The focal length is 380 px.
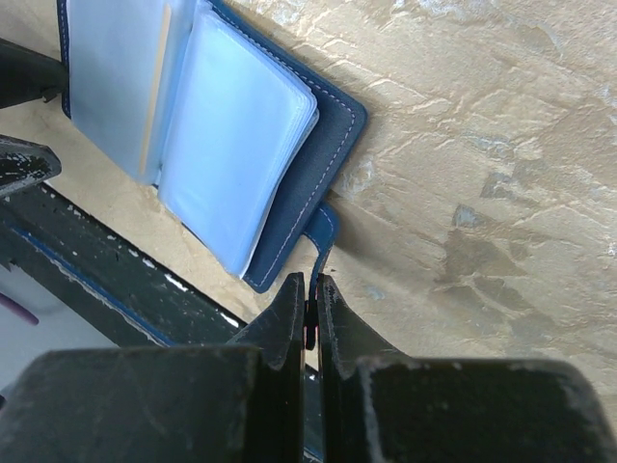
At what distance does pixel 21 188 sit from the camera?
160 millimetres

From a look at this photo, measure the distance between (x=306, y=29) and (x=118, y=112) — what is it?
0.104 m

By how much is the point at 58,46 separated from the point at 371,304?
207mm

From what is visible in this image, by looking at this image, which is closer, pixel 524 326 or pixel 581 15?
pixel 581 15

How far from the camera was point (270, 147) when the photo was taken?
0.139m

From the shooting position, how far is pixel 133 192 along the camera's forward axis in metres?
0.219

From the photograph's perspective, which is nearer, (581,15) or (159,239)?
(581,15)

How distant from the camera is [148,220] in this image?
0.224 m

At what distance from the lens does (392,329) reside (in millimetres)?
173

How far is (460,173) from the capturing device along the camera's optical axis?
12.9 cm

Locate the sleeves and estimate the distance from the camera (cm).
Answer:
(159, 96), 16.2 cm

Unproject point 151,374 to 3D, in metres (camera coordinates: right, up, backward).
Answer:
(-0.014, -0.012, -0.032)

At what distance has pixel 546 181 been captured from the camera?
0.385 ft

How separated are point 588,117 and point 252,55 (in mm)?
106

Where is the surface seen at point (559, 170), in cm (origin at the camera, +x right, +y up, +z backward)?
(7.4, 2.0, -11.4)

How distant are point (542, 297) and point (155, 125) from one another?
0.570 feet

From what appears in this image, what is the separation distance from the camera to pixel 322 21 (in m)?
0.128

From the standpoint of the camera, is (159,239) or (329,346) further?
(159,239)
